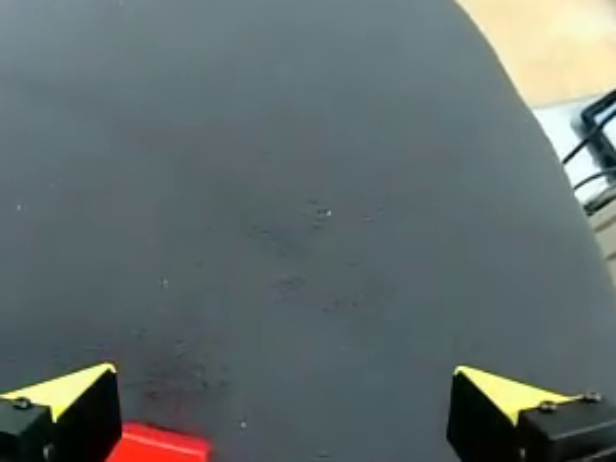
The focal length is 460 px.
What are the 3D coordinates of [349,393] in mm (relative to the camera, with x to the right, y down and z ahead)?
(16, 60, 162)

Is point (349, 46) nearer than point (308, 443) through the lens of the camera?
No

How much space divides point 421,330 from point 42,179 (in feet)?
0.563

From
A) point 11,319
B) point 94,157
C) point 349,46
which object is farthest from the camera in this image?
point 349,46

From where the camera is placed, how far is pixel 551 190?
20.5 cm

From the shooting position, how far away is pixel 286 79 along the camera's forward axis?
208mm

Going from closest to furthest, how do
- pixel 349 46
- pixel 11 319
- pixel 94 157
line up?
1. pixel 11 319
2. pixel 94 157
3. pixel 349 46

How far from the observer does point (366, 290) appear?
0.177m

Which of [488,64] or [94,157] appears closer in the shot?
[94,157]

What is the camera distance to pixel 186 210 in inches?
7.08

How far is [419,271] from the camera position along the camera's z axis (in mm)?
182

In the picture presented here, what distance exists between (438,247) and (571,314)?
7.3 cm

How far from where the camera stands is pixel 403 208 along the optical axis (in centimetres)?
19.2

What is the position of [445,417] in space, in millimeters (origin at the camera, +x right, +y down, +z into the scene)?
(54, 72, 162)

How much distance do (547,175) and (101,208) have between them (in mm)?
209

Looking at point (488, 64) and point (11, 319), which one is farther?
point (488, 64)

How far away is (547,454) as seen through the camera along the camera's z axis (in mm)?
66

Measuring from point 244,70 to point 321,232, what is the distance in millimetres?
87

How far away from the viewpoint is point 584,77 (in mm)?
1309

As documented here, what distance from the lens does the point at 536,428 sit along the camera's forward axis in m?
0.071

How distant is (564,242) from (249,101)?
16.3 centimetres

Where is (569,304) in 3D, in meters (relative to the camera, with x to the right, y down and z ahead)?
(0.120, 0.035, 0.184)

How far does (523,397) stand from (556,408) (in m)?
0.010
